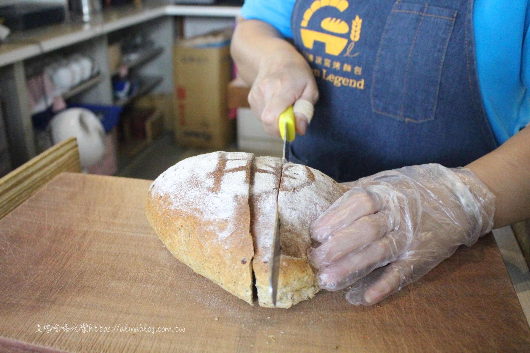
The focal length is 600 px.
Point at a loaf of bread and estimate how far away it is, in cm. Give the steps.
Location: (242, 220)
Edges: (148, 193), (309, 242)
Apparent span = √((309 - 148)² + (242 - 193)²) = 168 px
Real span ≈ 20.2 cm
Depth = focal length × real span / apparent span = 600 × 20.2 / 168 = 72.1 cm
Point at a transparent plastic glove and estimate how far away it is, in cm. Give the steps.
Location: (398, 229)
Edges: (316, 267), (486, 186)
Apparent span = √((486 - 316)² + (267 - 186)²) = 188 px
Real span ≈ 22.6 cm
Depth = focal length × real span / apparent span = 600 × 22.6 / 188 = 72.1 cm
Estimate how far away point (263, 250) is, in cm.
68.8
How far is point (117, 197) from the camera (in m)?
0.856
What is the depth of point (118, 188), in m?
0.872
